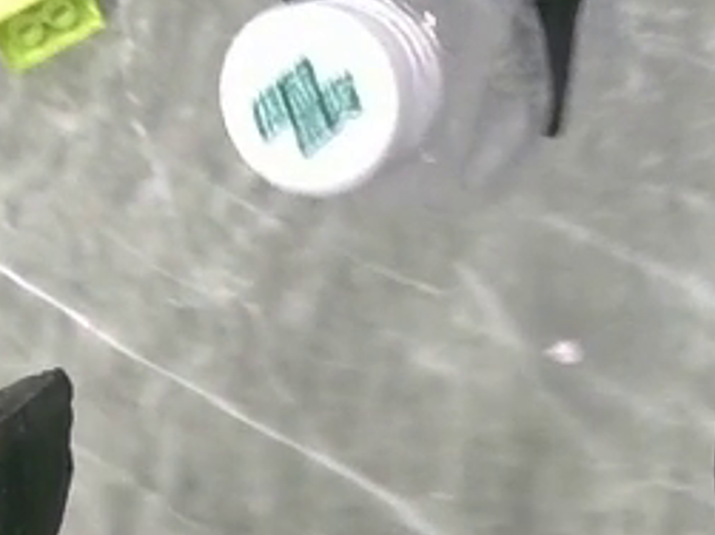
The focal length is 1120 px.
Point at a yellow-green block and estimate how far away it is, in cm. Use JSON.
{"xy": [38, 9], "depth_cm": 48.1}
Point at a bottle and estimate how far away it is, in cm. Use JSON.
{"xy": [394, 81], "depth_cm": 16.8}
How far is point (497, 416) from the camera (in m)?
0.395
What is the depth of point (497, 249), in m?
0.429
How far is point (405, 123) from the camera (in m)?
0.173
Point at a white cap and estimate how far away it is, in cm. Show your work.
Location: (331, 75)
Edges: (223, 115), (438, 72)
Apparent size = √((438 - 223)² + (115 - 72)²) = 219 px
Actual size ≈ 3.5 cm
Depth = focal length × actual size / apparent size = 1120 × 3.5 / 219 = 17.9 cm
